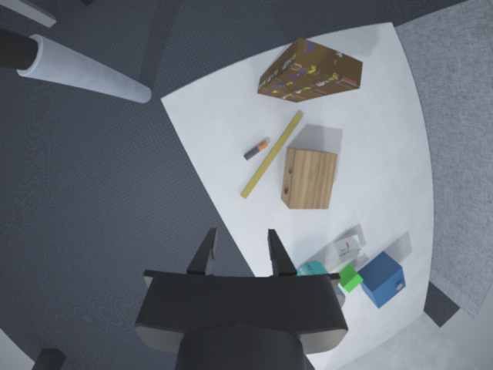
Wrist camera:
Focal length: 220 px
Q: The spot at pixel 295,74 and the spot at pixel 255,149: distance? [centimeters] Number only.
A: 17.4
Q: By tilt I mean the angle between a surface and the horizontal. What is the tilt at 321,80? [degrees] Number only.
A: 90
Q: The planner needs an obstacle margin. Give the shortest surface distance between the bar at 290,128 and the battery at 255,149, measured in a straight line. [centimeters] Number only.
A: 1.0
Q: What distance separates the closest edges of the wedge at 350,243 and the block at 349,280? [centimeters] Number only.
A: 1.8
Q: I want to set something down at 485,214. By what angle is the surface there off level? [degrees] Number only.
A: 90
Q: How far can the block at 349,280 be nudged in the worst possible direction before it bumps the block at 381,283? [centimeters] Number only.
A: 1.2
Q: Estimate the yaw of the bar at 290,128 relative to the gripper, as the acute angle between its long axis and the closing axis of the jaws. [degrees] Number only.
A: 57
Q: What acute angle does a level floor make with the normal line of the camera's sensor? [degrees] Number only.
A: 73
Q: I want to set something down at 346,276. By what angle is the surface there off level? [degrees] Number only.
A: 90
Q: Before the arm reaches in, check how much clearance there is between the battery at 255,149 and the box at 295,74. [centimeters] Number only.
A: 7.4
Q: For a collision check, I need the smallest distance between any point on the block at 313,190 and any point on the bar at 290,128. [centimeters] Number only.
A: 0.8
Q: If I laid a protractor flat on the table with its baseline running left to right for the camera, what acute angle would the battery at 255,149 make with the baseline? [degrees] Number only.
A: 36
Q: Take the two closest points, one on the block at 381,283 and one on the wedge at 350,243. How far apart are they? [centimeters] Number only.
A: 6.3
